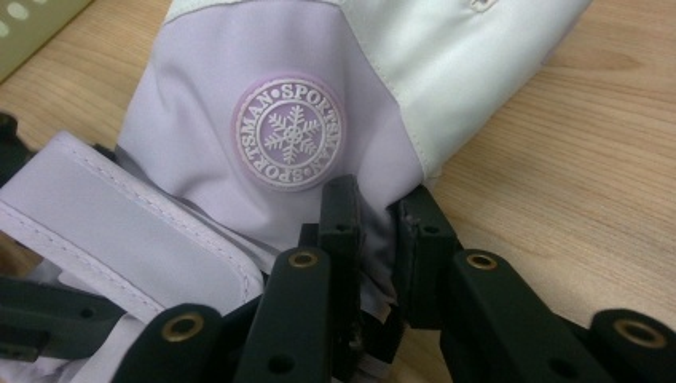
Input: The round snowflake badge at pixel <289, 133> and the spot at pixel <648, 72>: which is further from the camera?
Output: spot at pixel <648, 72>
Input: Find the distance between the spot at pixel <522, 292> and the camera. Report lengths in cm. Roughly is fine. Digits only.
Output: 6
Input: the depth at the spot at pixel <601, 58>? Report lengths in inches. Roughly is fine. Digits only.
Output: 6
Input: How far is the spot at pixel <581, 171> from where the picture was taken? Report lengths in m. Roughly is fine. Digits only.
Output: 0.13
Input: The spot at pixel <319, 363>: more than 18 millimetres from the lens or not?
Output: Yes.
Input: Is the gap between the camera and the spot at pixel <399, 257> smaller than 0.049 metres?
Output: No.
